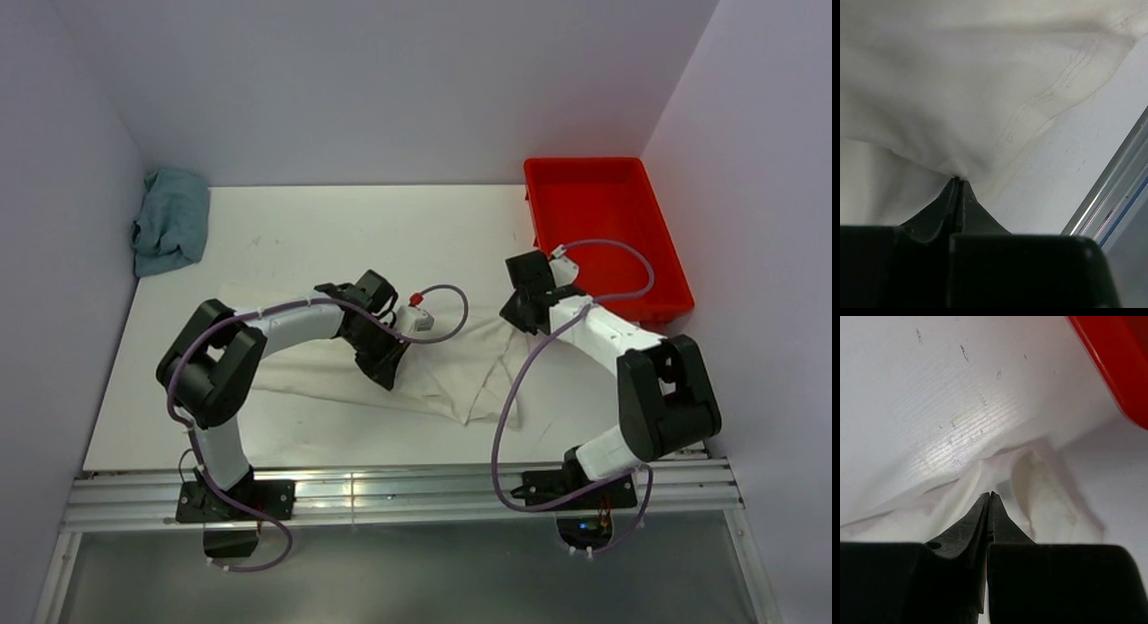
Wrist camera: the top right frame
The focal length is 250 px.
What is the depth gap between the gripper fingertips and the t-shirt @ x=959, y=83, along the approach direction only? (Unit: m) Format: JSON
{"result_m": 0.028}

